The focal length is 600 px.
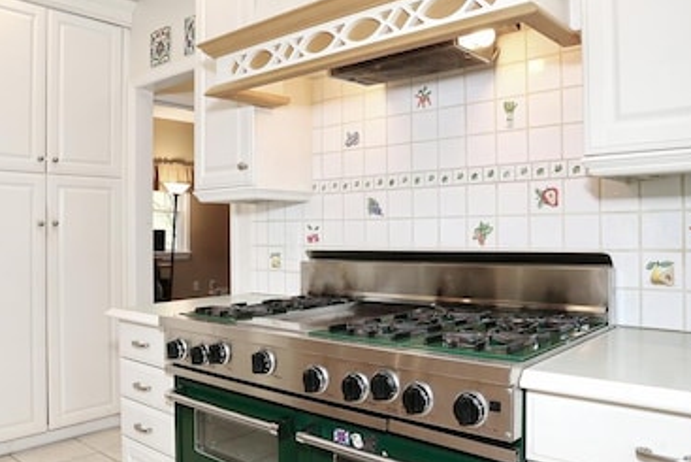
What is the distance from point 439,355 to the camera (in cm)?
131

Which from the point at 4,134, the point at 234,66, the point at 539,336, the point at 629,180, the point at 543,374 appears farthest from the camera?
the point at 4,134

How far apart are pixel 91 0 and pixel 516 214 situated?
2.64 m

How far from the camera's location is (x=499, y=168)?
1954 millimetres

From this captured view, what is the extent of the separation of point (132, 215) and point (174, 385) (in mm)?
1698

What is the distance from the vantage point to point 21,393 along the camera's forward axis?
304 centimetres

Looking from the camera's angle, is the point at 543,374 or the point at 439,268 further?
the point at 439,268

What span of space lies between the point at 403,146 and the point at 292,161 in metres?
0.47

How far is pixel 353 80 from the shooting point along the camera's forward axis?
2.12 m

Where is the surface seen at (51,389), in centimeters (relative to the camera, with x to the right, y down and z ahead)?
(-156, 84, 316)

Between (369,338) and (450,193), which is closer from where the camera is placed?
(369,338)

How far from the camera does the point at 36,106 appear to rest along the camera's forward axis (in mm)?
3086

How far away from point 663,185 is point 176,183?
599 cm

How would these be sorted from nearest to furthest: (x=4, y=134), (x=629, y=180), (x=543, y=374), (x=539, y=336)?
1. (x=543, y=374)
2. (x=539, y=336)
3. (x=629, y=180)
4. (x=4, y=134)

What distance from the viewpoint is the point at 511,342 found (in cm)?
135

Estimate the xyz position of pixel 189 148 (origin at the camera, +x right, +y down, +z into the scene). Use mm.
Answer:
(-1940, -1023, 7439)

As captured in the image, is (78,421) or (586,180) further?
(78,421)

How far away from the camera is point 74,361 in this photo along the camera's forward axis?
3.25 meters

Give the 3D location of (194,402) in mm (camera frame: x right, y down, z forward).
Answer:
(-477, 541, 1890)

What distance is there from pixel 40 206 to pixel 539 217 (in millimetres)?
2517

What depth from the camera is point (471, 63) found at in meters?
1.92

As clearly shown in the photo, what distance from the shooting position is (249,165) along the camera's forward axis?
227 centimetres

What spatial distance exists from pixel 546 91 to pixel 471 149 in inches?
11.7
